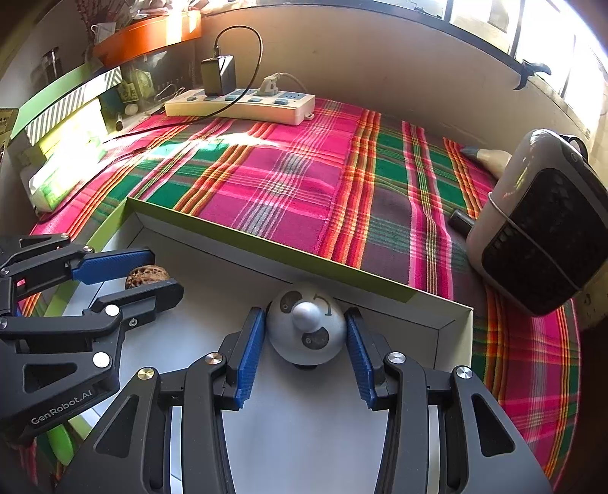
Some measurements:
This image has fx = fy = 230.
[request] Does the round grey panda-faced ball seen at x=304, y=321 measure less than 0.06 m from side to side?
A) No
B) Yes
[reply] B
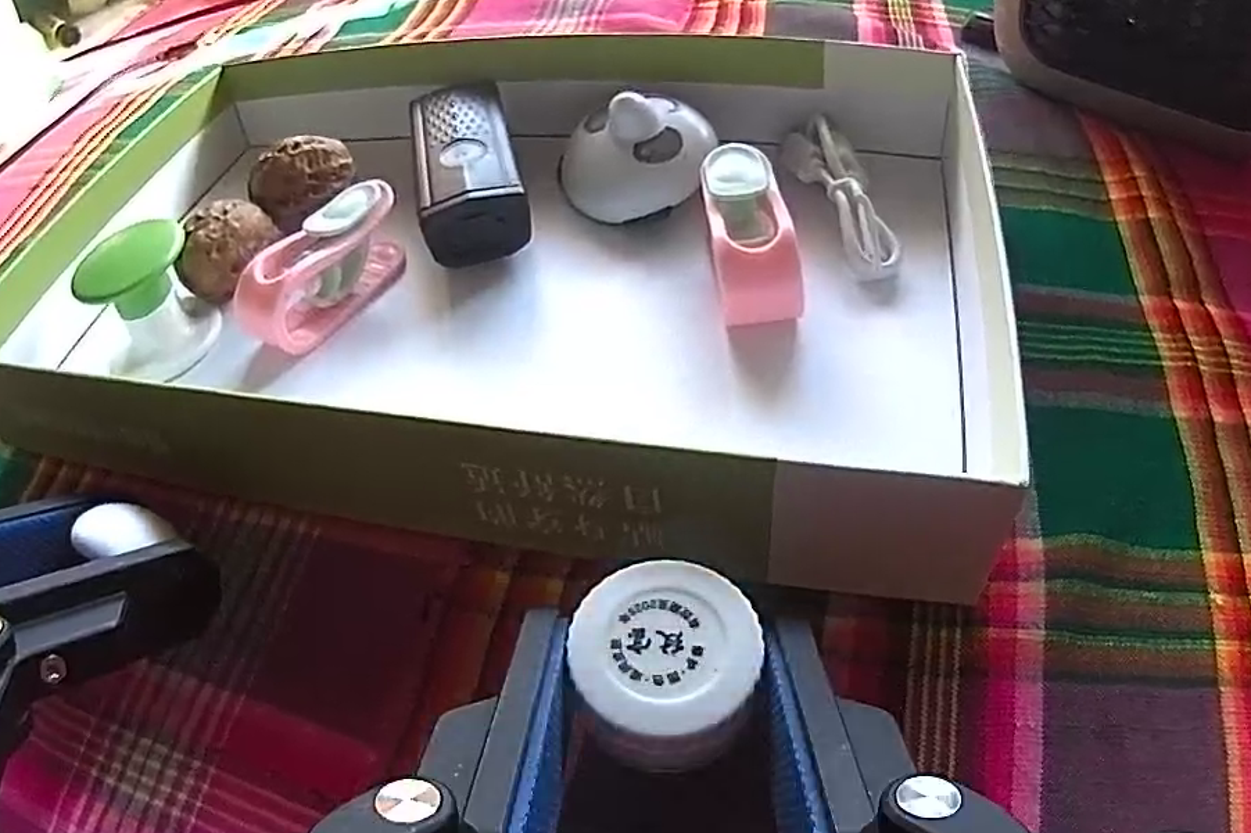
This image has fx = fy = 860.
[request] Does the white round cap seen at x=665, y=646 measure less than 0.01 m from side to side?
A) No
B) Yes
[reply] A
